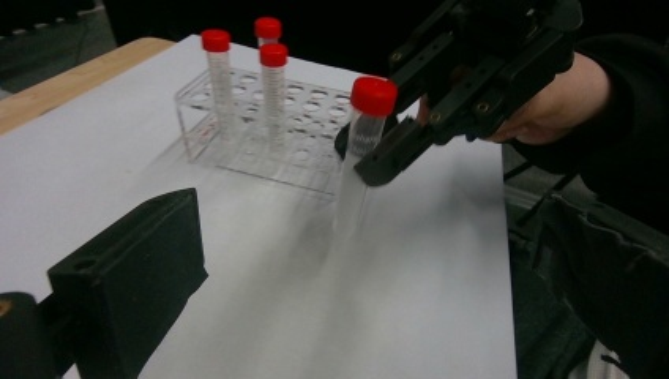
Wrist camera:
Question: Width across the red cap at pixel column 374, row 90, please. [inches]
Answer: Looks like 0.8 in.

